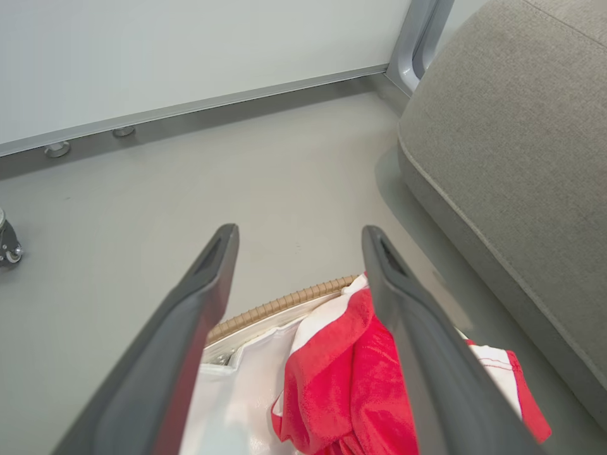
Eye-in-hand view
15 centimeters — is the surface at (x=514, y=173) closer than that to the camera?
no
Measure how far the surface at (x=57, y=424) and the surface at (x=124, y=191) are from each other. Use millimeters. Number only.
316
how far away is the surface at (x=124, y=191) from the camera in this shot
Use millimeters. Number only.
473
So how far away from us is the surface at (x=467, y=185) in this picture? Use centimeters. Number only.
37.8
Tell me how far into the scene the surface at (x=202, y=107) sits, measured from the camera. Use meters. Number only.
0.508
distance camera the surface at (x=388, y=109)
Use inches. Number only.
27.0
